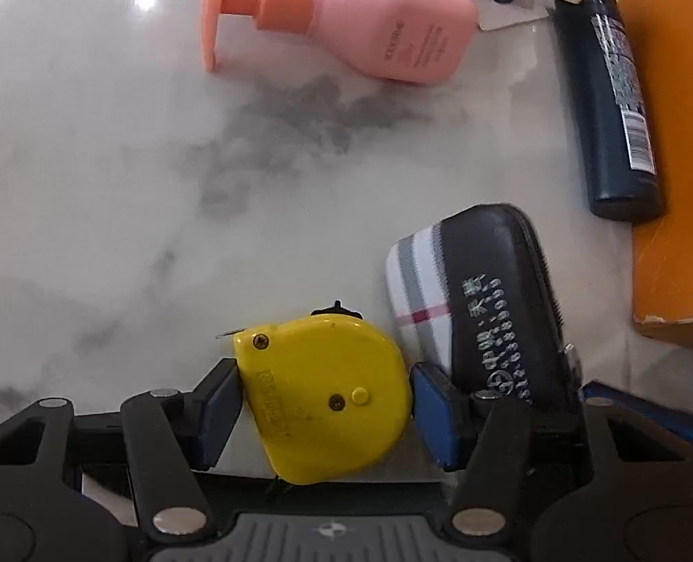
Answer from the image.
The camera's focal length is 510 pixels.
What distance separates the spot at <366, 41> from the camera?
Approximately 17.1 centimeters
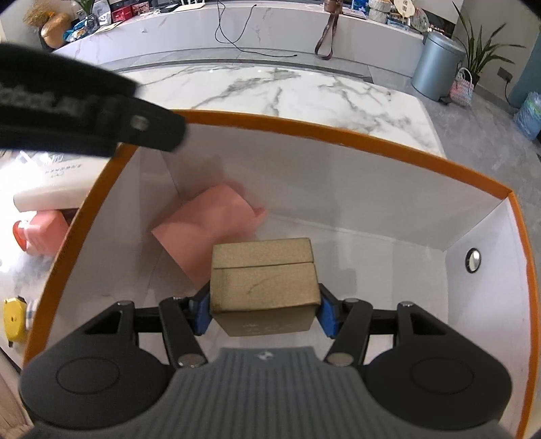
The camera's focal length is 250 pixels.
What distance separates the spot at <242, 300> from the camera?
Approximately 11.4 centimeters
